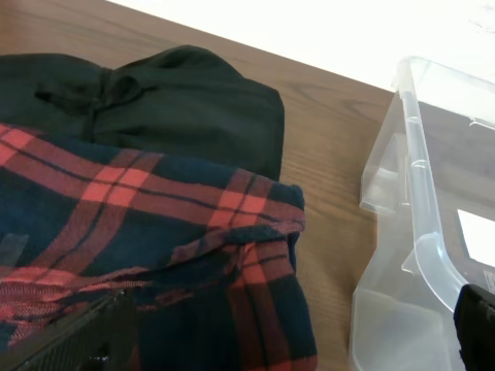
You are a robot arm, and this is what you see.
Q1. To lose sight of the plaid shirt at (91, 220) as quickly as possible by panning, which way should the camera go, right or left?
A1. right

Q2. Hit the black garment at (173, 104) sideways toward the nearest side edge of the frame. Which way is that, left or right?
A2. left

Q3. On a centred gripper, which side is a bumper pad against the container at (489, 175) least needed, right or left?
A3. left

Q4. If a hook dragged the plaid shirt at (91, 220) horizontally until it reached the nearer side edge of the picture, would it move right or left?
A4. left

